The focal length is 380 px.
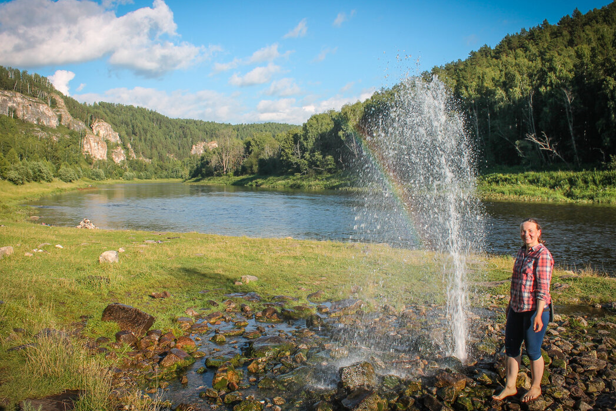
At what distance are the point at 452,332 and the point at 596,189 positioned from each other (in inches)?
2136

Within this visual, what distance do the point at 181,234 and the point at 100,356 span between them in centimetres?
2055

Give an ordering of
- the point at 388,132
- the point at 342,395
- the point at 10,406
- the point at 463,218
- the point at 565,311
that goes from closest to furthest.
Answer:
the point at 10,406
the point at 342,395
the point at 565,311
the point at 388,132
the point at 463,218

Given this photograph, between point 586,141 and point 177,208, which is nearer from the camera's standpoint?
point 177,208

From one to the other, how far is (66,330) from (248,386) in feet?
14.9

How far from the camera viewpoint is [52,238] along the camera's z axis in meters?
20.3

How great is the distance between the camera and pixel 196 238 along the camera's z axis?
25.4 meters

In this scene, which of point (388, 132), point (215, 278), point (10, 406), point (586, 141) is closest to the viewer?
point (10, 406)

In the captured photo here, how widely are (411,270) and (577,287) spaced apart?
5.95 meters

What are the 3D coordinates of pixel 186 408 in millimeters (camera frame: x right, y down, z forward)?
(-2014, 3357, 6241)

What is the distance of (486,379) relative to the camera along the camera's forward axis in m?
7.23

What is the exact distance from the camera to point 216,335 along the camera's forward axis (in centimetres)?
949

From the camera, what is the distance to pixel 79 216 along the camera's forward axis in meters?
41.4

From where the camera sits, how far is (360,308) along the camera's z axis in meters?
11.6

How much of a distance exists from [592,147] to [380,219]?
48098mm

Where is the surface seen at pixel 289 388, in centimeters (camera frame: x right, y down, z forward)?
(-36, 347, 721)

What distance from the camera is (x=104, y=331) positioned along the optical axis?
8.75 meters

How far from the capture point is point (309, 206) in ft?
176

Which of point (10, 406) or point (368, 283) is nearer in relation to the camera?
point (10, 406)

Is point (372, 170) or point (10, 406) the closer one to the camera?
point (10, 406)

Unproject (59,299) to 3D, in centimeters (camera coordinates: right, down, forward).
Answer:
(-672, 254, 1012)

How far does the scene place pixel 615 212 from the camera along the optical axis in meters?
39.6

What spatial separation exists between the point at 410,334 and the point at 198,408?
18.2 ft
